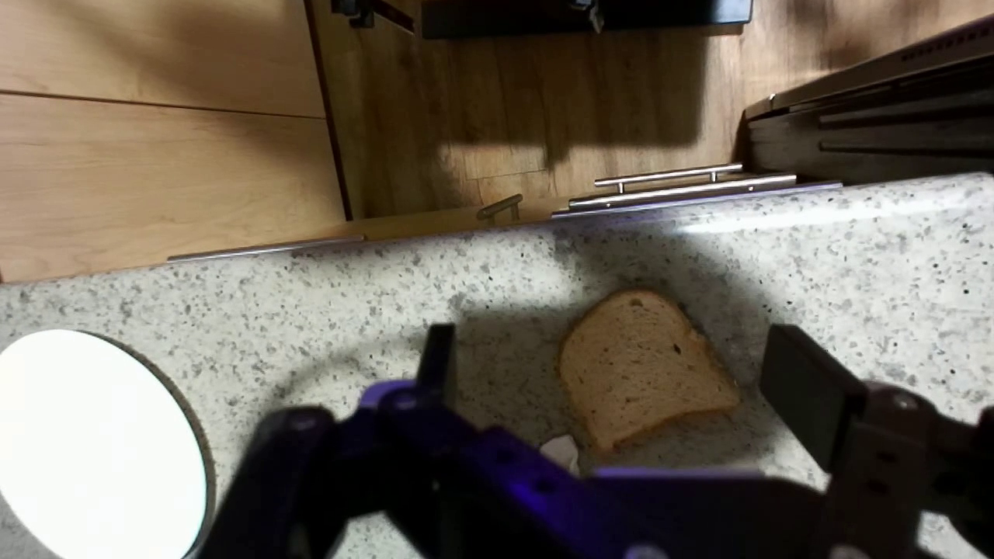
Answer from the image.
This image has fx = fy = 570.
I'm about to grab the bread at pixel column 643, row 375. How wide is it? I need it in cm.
approximately 9.2 centimeters
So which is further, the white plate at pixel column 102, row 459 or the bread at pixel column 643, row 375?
the white plate
